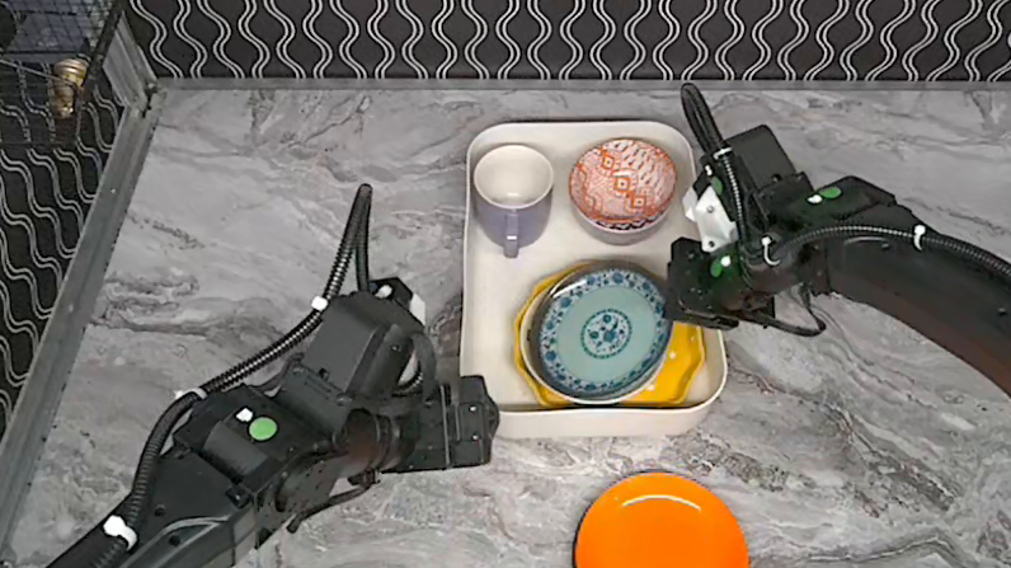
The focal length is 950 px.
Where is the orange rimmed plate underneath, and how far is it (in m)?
(656, 539), 0.853 m
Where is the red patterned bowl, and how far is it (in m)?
(625, 189), 1.073 m
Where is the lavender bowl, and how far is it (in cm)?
(611, 214), 106.1 cm
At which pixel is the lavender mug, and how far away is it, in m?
(513, 188), 1.076 m
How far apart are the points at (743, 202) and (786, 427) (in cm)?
31.6
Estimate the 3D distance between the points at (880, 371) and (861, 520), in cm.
16.1
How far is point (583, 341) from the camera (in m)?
0.945
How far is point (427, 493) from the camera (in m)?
0.900
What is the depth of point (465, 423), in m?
0.718
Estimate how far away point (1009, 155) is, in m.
1.160
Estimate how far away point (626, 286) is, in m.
0.960
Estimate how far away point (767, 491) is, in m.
0.901
